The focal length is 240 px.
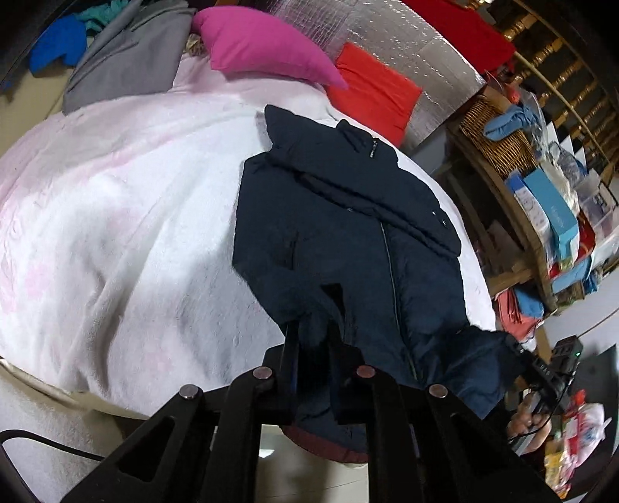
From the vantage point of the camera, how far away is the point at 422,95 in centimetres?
78.2

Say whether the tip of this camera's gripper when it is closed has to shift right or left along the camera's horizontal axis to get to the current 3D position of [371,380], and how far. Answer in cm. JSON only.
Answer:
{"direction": "right", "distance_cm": 2.1}

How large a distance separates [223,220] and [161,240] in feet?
0.219

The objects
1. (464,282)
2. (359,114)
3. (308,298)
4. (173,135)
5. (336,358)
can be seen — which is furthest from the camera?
(359,114)

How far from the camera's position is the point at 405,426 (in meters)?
0.049

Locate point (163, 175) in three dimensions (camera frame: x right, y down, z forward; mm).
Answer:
(-160, -100, 212)

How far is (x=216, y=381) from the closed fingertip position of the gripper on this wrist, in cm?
9.3

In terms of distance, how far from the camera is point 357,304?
0.811 feet

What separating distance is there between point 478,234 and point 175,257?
1.138 metres

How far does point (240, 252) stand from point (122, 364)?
144 mm

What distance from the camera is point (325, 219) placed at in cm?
29.0

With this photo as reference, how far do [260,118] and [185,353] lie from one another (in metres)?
0.405

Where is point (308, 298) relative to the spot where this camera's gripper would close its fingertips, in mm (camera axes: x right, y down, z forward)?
(0, -16, 6)

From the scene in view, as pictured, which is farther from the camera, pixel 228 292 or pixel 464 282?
pixel 464 282

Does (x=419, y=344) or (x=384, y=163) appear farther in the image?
(x=384, y=163)

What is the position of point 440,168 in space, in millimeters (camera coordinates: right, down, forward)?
(744, -549, 1109)

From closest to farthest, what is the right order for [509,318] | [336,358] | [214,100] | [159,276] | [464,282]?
[336,358] < [159,276] < [214,100] < [464,282] < [509,318]

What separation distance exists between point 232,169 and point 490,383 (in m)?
0.398

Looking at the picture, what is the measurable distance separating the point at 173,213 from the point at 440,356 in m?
0.327

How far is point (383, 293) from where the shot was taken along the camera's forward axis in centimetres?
28.0

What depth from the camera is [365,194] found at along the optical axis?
0.314 metres

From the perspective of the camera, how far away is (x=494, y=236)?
0.850 metres

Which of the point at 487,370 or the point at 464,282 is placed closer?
the point at 487,370

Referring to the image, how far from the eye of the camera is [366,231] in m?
0.323

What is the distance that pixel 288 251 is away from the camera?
0.771 feet

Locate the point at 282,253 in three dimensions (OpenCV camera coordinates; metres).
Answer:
(-0.026, -0.012, 0.230)

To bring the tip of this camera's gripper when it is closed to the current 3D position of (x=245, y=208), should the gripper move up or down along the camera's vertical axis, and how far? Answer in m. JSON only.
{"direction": "up", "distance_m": 0.094}
